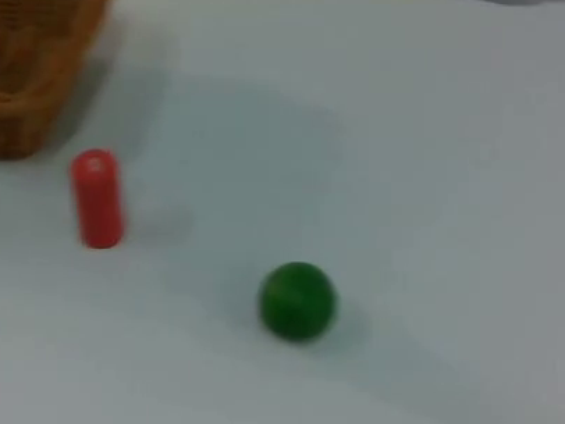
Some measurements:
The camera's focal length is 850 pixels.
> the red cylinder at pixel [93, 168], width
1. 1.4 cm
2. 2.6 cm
2.
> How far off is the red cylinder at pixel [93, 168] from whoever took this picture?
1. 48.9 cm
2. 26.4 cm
1.
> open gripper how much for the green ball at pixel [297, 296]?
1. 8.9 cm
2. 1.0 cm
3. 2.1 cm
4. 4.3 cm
4.
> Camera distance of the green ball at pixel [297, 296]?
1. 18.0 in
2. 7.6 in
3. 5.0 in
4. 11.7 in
1.
